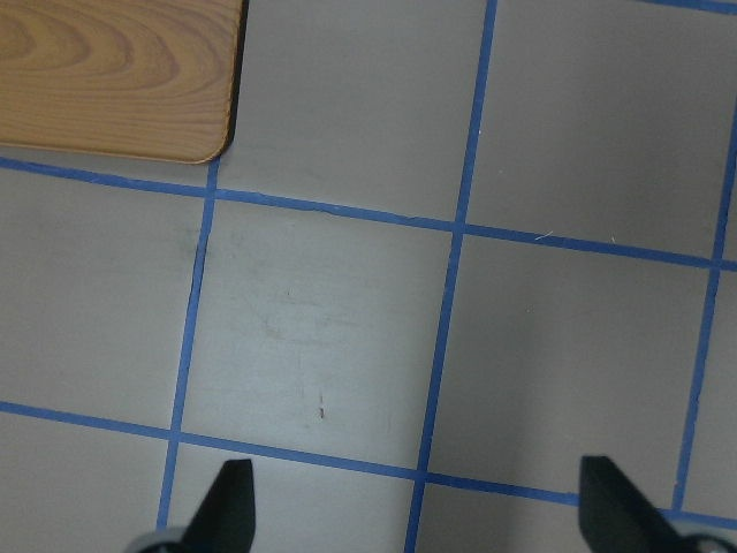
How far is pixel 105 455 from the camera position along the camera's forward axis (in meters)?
0.522

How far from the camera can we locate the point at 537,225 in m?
0.504

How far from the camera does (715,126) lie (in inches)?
19.55

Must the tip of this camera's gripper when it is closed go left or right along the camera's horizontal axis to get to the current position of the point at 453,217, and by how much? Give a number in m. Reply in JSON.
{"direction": "right", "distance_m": 0.064}

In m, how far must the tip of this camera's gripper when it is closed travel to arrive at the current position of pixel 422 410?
0.357

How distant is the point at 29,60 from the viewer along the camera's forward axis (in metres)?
0.522

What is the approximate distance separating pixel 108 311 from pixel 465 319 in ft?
1.140

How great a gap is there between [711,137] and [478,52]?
0.232m

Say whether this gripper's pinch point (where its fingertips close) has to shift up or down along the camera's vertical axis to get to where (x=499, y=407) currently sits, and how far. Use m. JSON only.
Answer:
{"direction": "down", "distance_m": 0.067}

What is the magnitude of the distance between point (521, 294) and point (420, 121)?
0.190 metres

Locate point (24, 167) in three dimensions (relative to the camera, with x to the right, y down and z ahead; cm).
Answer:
(-34.4, -10.7, 52.4)

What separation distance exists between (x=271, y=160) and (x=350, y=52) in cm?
12.9

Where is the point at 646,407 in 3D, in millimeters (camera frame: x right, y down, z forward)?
(257, 124, 500)

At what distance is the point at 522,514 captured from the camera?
505 mm

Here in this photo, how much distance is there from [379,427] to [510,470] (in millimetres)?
131

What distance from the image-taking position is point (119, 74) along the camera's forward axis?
1.698 ft

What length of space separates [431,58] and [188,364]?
0.376 m

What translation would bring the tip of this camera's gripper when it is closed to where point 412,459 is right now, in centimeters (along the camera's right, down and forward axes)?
(2.6, 11.7, 34.9)

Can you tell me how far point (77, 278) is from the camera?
1.713 ft

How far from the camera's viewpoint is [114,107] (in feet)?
1.699

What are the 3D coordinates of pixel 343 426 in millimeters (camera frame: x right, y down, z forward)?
(-29, 145, 512)

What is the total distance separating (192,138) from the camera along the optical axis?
0.514 m
